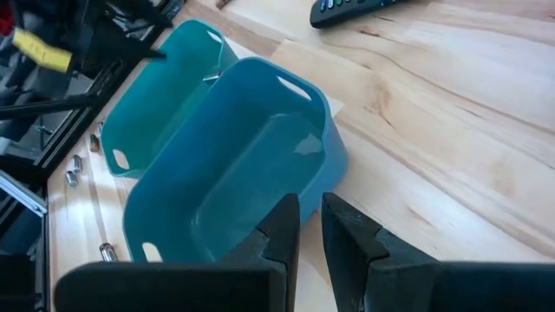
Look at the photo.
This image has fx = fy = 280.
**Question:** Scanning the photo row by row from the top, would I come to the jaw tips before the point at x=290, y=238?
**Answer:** Yes.

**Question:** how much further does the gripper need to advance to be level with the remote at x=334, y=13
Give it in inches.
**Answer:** 10.1 in forward.

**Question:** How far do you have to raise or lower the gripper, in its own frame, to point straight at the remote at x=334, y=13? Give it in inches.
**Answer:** You'd move 3.9 in up.

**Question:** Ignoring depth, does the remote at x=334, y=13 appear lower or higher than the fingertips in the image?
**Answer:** In the image, the remote at x=334, y=13 appears higher than the fingertips.

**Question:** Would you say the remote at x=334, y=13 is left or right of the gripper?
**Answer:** My answer: right.

